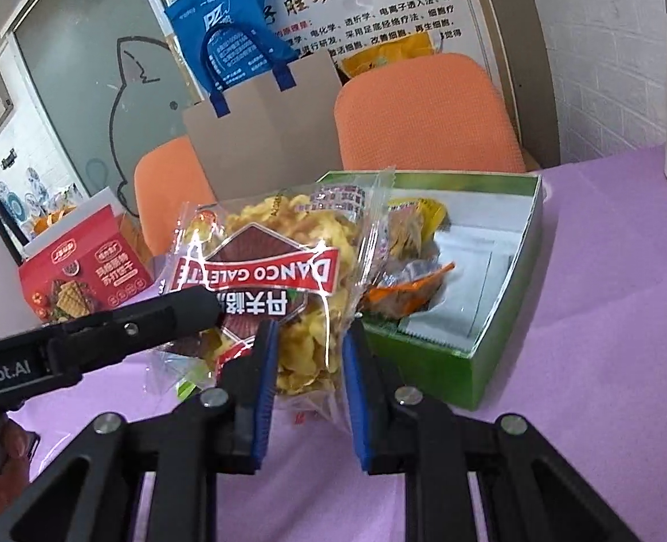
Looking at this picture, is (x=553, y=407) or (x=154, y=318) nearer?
(x=154, y=318)

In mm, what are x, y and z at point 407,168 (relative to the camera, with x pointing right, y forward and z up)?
(149, 667, 201)

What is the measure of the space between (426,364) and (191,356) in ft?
0.457

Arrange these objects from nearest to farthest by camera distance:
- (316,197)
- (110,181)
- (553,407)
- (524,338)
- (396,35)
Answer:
(316,197) → (553,407) → (524,338) → (396,35) → (110,181)

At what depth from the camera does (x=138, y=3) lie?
0.800 m

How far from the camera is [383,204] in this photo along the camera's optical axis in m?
0.140

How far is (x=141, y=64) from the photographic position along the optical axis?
0.961 m

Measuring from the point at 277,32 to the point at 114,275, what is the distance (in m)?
0.813

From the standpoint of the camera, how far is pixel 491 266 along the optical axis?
0.841 ft

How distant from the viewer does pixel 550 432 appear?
0.179 m

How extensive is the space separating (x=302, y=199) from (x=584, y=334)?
0.773 feet

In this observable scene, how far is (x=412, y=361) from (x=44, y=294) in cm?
57.5

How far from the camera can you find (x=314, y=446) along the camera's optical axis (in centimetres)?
23.7

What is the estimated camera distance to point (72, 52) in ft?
3.026

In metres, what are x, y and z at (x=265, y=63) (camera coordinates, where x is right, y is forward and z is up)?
(-0.171, 0.791, 0.539)

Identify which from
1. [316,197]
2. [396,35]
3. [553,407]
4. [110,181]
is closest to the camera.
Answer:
[316,197]

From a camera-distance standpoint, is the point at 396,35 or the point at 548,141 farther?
the point at 548,141

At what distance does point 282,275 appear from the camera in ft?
0.419

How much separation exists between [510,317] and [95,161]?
1644 mm

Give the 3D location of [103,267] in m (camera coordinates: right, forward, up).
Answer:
(-0.368, 0.480, -0.001)

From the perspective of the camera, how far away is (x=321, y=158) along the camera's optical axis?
815mm

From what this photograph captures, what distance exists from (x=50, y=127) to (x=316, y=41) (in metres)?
1.332

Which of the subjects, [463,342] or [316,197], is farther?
[463,342]
